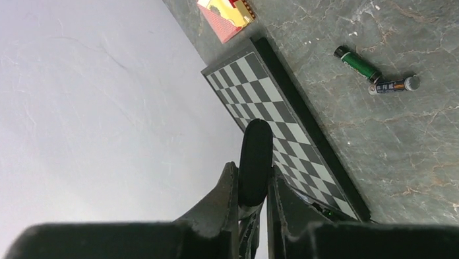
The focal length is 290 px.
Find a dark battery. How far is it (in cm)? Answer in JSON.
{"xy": [409, 84], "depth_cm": 19.8}
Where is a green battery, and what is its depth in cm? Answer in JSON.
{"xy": [345, 54], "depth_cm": 23.5}
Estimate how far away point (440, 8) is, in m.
0.158
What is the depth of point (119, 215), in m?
0.652
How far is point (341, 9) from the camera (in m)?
0.216
